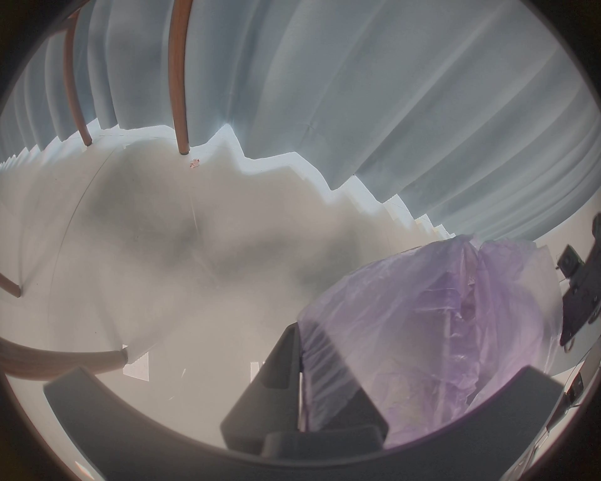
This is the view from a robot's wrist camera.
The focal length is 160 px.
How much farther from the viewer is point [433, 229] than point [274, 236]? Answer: 33.4 cm.
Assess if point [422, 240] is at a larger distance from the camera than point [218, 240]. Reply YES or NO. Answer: YES.
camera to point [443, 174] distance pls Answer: 38.3 cm.
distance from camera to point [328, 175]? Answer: 36.9 cm.
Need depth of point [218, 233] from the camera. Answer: 27.9 cm.
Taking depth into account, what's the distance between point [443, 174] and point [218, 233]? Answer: 63.5 cm.
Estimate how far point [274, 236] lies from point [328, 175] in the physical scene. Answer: 19.4 cm.
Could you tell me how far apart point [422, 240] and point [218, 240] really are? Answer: 73.6 cm.
